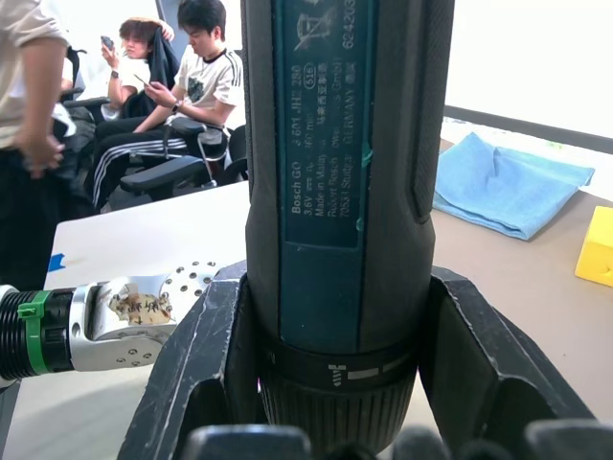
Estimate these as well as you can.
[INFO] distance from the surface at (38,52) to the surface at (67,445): 994 mm
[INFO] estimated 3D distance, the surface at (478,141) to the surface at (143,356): 582 mm
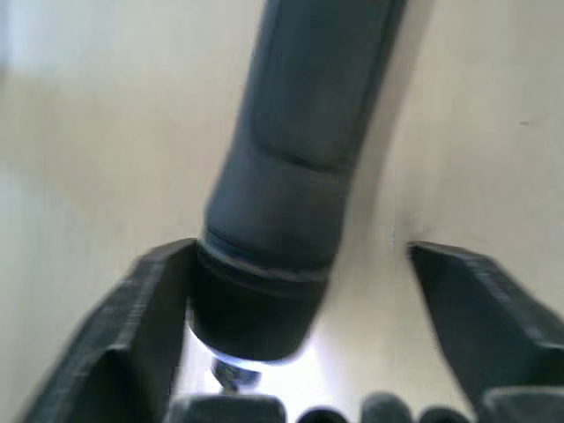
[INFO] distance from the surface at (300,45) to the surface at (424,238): 60 mm
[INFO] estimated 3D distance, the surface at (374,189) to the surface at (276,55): 45 mm
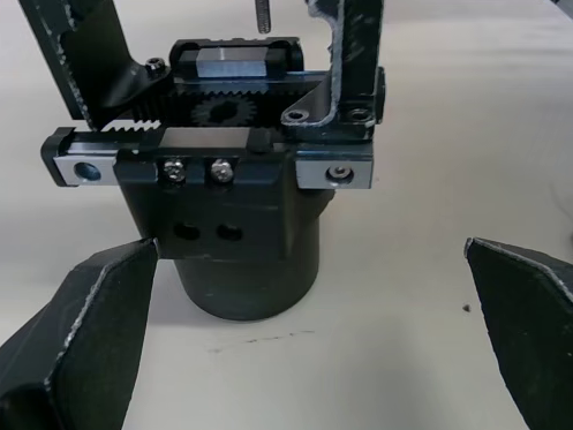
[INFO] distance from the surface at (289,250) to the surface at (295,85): 39 mm
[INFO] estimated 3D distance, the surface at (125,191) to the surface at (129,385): 39 mm
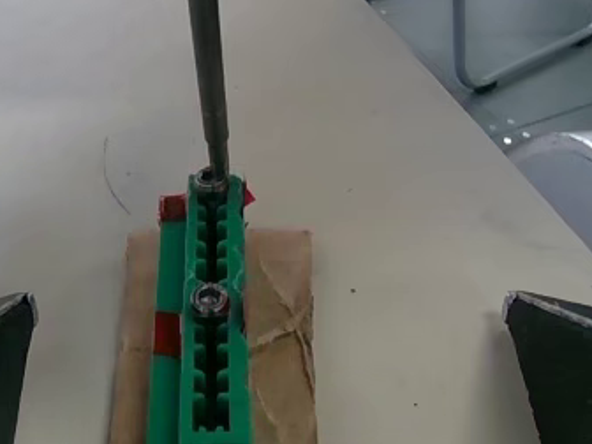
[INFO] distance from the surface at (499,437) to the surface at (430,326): 19 mm
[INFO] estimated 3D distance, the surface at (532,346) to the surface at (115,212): 72 mm
